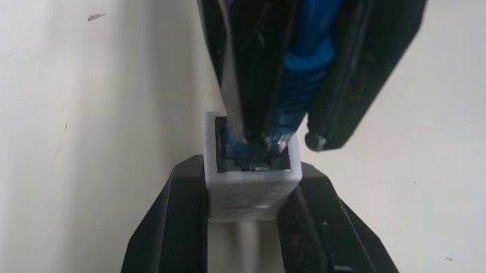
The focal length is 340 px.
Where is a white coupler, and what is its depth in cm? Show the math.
Location: (251, 186)
Endpoints: (204, 167), (301, 167)
Apparent span = 301 − 204 = 97 px
Physical span ≈ 2.1 cm
Depth = focal length × physical span / apparent span = 340 × 2.1 / 97 = 7.4 cm
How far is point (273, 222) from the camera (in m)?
0.10
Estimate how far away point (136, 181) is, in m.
0.10
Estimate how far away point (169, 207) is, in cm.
6.8
